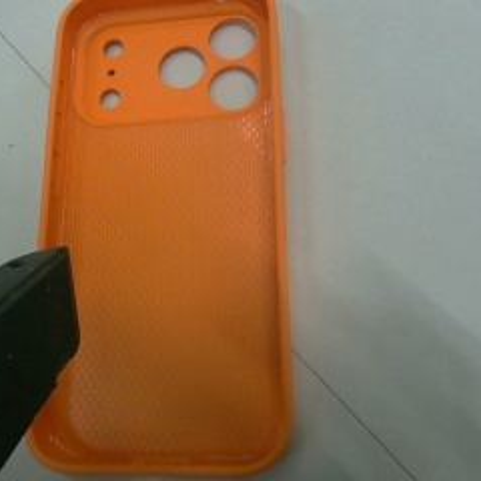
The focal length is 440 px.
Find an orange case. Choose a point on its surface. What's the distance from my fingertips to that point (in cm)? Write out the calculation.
Where the fingertips would meet: pixel (284, 265), depth: about 11.2 cm
Orange case: pixel (167, 251), depth: about 13.9 cm
Forward = object depth - fingertip depth = 13.9 - 11.2 = 2.7 cm
Right of the fingertips: about -3.5 cm
Down from the fingertips: about -0.3 cm
Total distance = sqrt(forward^2 + right^2 + down^2) = sqrt(2.7^2 + (-3.5)^2 + (-0.3)^2) = 4.4 cm
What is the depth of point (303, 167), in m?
0.14
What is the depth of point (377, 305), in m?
0.13
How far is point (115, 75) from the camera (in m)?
0.16
